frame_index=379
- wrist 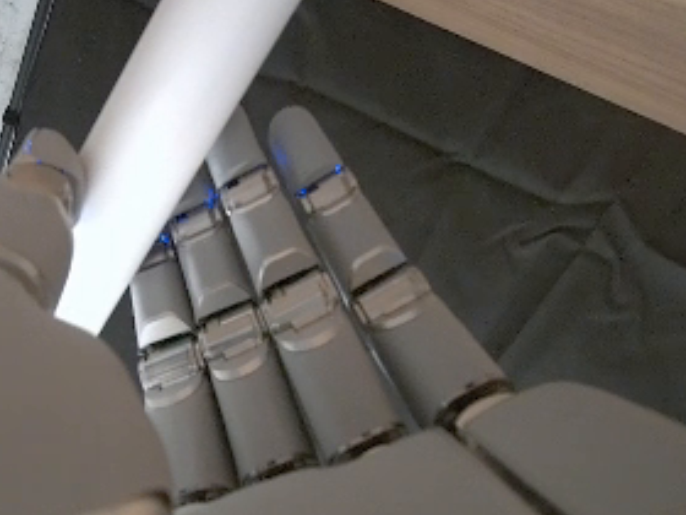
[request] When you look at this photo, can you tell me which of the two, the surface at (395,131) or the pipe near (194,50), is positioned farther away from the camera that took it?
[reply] I'd go with the surface at (395,131).
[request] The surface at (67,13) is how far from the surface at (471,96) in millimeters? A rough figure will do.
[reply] About 587 millimeters, straight-line.
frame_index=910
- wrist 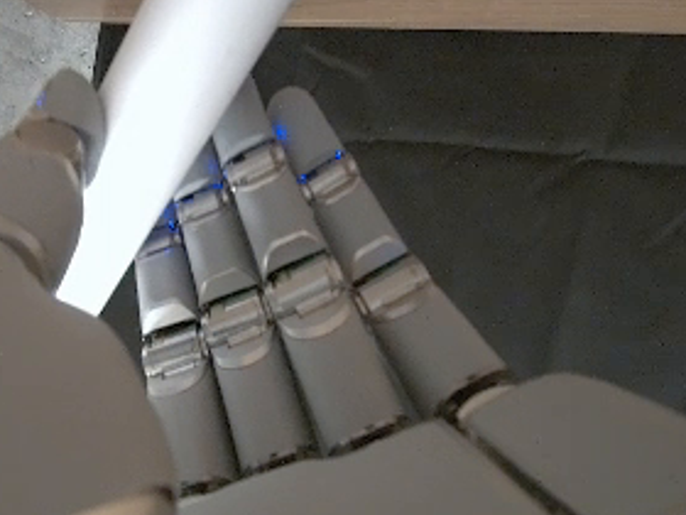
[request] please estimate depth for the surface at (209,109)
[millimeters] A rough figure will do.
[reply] It's 113 millimeters away.
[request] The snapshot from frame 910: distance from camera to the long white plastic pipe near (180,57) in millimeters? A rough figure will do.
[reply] I'd say 107 millimeters.
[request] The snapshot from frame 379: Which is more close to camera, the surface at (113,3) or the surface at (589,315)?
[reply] The surface at (589,315) is closer to the camera.
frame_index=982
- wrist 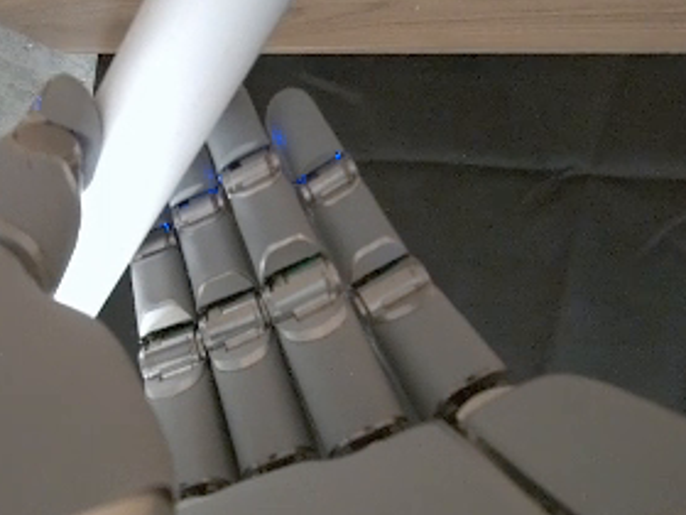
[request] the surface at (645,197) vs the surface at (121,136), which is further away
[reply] The surface at (645,197) is further.
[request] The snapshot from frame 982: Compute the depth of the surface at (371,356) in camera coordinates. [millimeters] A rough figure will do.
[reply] Roughly 106 millimeters.
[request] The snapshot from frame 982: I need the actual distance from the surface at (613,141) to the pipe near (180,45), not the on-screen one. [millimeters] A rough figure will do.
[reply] Just about 424 millimeters.
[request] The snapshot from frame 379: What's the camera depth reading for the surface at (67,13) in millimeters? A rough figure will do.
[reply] I'd say 758 millimeters.
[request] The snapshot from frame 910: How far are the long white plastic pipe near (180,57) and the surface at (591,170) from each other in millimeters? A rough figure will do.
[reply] I'd say 408 millimeters.
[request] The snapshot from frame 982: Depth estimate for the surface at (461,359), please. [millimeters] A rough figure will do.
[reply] About 101 millimeters from the camera.
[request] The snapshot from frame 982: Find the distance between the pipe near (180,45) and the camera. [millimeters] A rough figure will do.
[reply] I'd say 106 millimeters.
